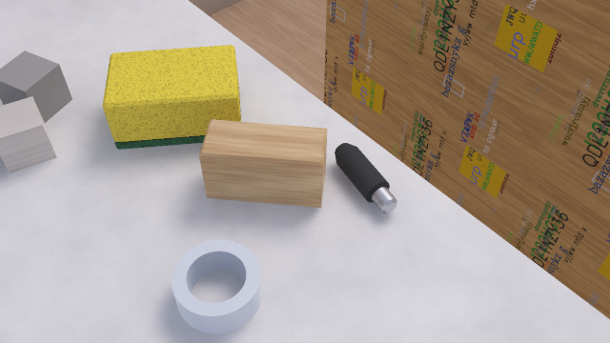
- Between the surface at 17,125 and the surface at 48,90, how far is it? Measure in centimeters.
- ~4.6 centimeters
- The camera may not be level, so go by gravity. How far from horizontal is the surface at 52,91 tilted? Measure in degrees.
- ~90°
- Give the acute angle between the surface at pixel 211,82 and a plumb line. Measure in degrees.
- ~90°
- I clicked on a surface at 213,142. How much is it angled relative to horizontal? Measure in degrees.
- ~0°
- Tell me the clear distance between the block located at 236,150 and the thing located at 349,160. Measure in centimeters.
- ~0.7 centimeters
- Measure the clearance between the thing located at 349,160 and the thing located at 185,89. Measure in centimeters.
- ~6.6 centimeters
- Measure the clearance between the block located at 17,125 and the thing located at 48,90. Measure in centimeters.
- ~0.5 centimeters
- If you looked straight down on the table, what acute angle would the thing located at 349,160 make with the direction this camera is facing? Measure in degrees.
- ~30°
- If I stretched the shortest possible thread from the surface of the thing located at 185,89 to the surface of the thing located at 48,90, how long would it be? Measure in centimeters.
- ~3.6 centimeters
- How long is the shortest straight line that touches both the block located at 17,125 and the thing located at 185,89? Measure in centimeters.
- ~3.9 centimeters
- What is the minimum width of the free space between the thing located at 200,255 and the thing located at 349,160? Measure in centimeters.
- ~8.1 centimeters
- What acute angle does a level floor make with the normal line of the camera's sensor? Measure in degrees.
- ~48°
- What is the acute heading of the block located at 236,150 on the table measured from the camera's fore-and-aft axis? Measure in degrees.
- ~84°
